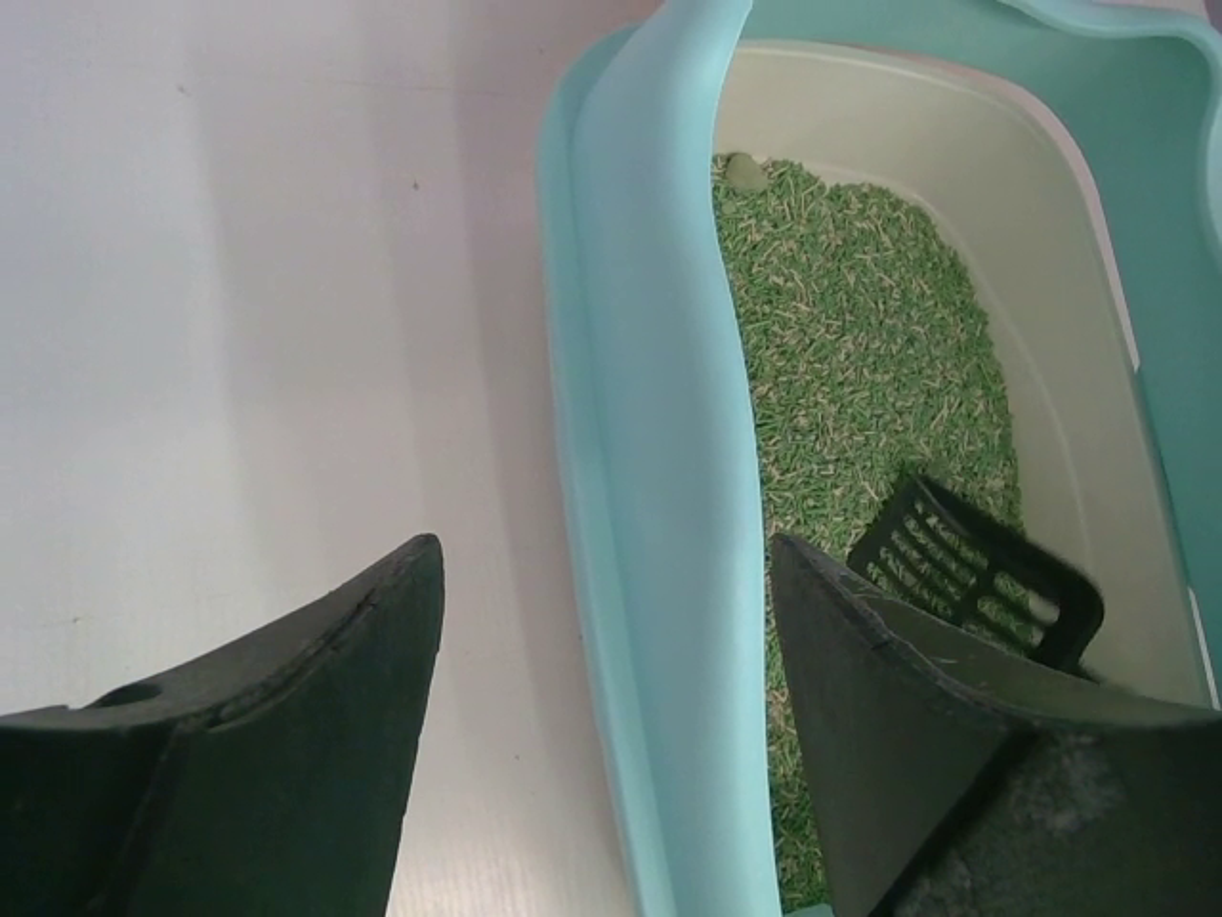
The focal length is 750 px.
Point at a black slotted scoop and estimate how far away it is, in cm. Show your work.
Pixel: (930, 549)
Endpoints: (879, 516), (1084, 645)
Apparent span = √((1084 − 879)² + (645 − 516)²) = 242 px
Real span ≈ 13.8 cm
Distance = focal length × real span / apparent span = 750 × 13.8 / 242 = 42.8 cm
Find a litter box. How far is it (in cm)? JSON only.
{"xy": [1096, 96], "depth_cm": 37.0}
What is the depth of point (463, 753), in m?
0.332
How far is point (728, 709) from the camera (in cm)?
23.9
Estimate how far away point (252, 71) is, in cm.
35.4
